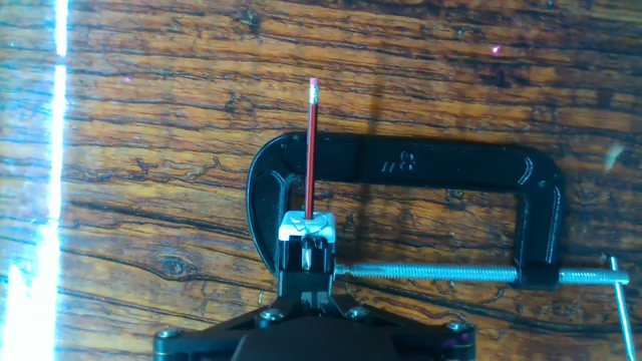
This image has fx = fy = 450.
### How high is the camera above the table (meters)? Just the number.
0.429

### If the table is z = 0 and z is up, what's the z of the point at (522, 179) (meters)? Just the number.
0.015

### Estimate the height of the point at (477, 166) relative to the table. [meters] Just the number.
0.015

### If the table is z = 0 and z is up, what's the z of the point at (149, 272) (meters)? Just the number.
0.000

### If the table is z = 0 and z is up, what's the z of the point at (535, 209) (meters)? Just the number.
0.015

